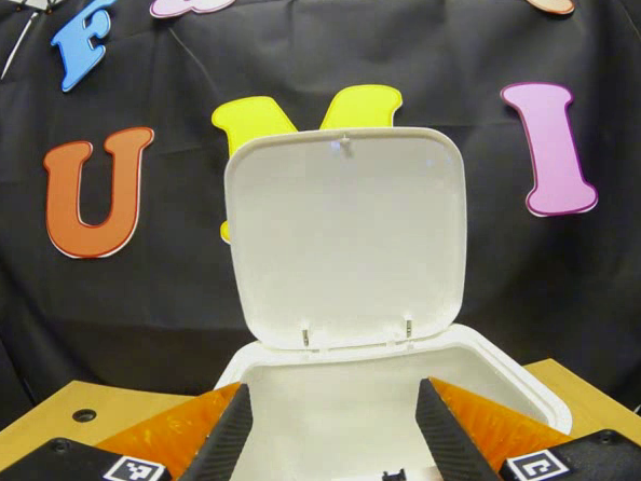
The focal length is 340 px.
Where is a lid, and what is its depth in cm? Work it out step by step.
Location: (342, 195)
Opposite edges: (231, 245), (465, 229)
Size in the image = √((465 − 231)² + (245 − 229)²) = 235 px
Actual size ≈ 17.5 cm
Distance from the camera = focal length × actual size / size in the image = 340 × 17.5 / 235 = 25.3 cm
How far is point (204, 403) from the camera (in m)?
0.119
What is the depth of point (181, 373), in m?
0.562
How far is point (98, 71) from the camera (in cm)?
53.3
